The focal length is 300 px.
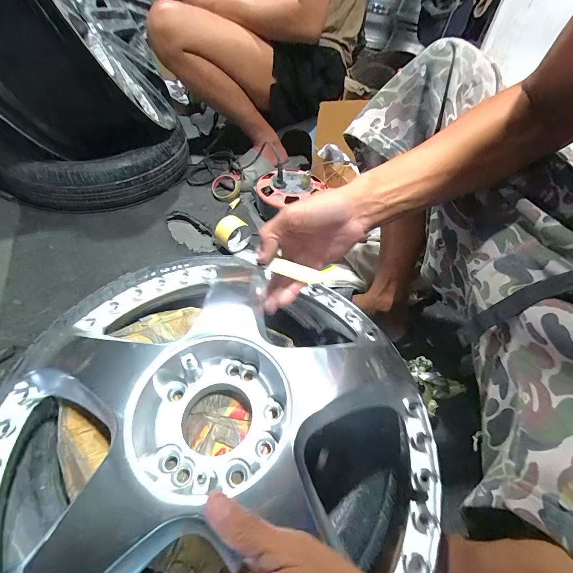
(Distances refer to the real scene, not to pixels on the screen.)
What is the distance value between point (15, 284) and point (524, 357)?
901mm

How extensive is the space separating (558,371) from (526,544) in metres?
0.127

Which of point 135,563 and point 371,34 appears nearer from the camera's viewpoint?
point 135,563

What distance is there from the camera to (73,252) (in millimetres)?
743

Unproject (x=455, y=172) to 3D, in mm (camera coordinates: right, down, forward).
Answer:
(180, -121, 316)

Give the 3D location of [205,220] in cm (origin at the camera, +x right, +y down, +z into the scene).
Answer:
(-23.3, -18.9, 84.7)

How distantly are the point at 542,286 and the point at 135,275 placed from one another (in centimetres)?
52.6

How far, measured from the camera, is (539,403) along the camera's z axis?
0.246 metres

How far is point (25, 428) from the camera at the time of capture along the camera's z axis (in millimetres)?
307

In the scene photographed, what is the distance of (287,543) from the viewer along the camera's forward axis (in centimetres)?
17.0

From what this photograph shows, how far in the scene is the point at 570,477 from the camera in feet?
0.608

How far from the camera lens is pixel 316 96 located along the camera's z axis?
2.977 feet

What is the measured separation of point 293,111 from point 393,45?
6.121 feet

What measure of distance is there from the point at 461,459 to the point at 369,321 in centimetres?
30.5

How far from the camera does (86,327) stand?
1.234ft

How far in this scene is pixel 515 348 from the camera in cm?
27.9

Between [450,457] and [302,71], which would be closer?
[450,457]

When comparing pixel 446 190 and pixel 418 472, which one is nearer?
pixel 418 472

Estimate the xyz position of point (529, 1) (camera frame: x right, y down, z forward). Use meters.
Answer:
(0.570, -0.669, 0.694)

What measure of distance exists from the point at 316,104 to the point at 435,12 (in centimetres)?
38.6

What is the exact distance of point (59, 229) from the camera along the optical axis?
795 mm

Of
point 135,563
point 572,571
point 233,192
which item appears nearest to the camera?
point 572,571

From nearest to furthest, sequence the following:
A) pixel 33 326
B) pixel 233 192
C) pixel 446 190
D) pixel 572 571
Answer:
1. pixel 572 571
2. pixel 446 190
3. pixel 33 326
4. pixel 233 192
